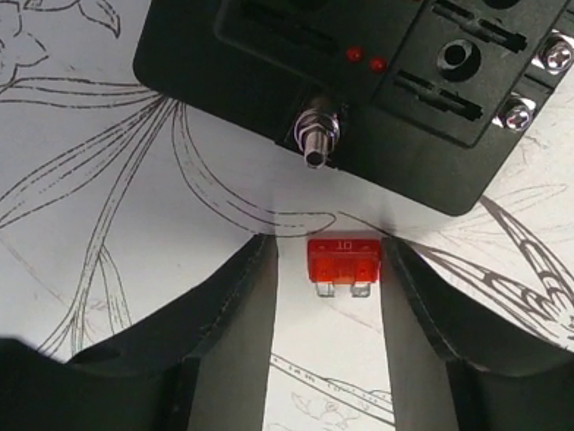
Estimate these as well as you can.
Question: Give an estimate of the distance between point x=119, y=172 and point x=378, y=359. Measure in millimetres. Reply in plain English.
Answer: The segment joining point x=119, y=172 and point x=378, y=359 has a length of 93 mm.

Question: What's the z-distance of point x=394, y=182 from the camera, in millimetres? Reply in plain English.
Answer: From the viewpoint of this photo, point x=394, y=182 is 135 mm away.

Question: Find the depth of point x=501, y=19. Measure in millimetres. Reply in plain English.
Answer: In this image, the depth of point x=501, y=19 is roughly 98 mm.

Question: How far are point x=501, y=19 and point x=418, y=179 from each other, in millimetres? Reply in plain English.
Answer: The distance separating point x=501, y=19 and point x=418, y=179 is roughly 45 mm.

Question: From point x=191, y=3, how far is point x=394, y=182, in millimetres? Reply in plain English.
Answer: A straight line from point x=191, y=3 to point x=394, y=182 would be 61 mm long.

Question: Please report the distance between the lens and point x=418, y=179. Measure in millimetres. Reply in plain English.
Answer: The estimated depth of point x=418, y=179 from the camera is 134 mm.

